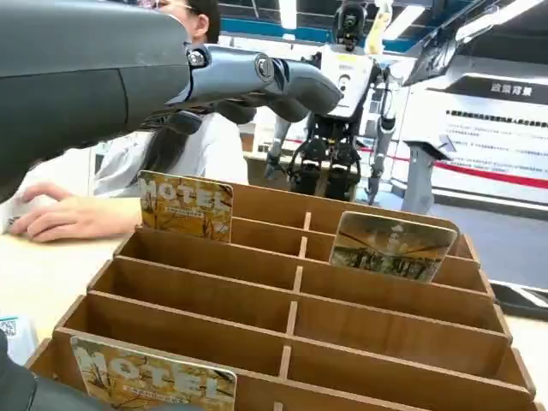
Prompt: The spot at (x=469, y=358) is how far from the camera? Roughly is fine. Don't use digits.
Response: Nineteen centimetres

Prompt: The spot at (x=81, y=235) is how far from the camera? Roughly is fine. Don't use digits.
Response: Forty-seven centimetres

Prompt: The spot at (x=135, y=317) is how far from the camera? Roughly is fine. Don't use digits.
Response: Seventeen centimetres

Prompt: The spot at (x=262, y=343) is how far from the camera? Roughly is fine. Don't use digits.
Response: Seventeen centimetres

